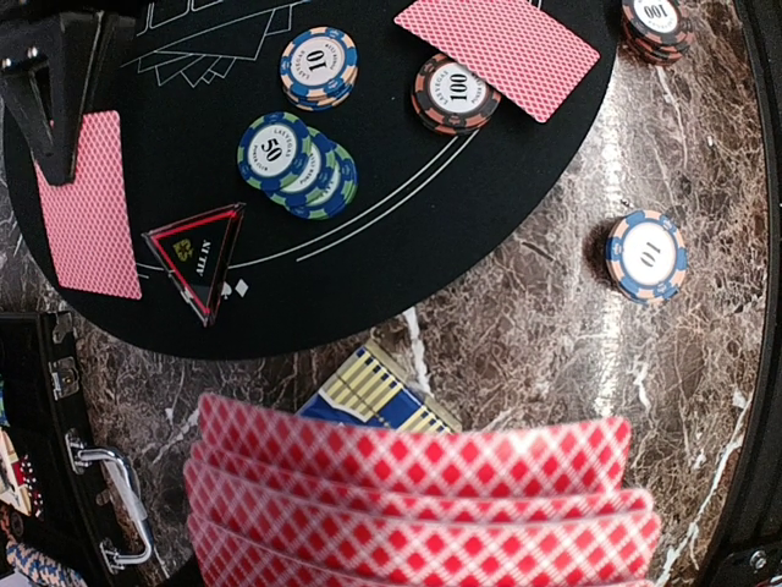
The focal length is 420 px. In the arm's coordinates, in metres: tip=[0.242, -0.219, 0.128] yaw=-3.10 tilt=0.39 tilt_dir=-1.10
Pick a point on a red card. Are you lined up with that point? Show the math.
Red card: at (506, 42)
Spot straight below the gripper: (424, 397)
Error right in the picture ≈ 0.044 m
Error up in the picture ≈ 0.169 m
Picture right, in the arm's axes = (cos(yaw), sin(yaw)) = (cos(-3.10), sin(-3.10)) = (-0.999, -0.042)
Picture up, in the arm's axes = (-sin(yaw), cos(yaw)) = (0.042, -0.999)
Move = error right × picture right + error up × picture up = 0.044 × (-0.999, -0.042) + 0.169 × (0.042, -0.999) = (-0.037, -0.171) m
Target = tip + move = (0.242, -0.219) + (-0.037, -0.171) = (0.205, -0.390) m
Length of the move = √((-0.037)² + (-0.171)²) = 0.175 m
Lined up (within 0.02 m)? 0.175 ≥ 0.02, so no
